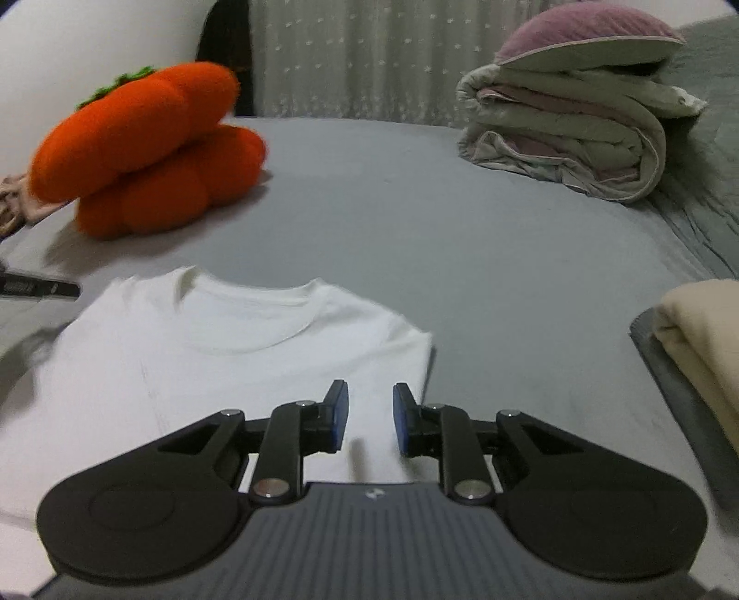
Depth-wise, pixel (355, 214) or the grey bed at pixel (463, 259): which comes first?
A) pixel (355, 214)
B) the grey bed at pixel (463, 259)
B)
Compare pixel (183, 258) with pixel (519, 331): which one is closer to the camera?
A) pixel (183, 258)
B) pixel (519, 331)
B)
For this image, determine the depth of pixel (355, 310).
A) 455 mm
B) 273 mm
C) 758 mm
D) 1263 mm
B)
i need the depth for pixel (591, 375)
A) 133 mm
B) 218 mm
B)
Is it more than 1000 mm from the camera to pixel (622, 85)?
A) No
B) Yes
A)
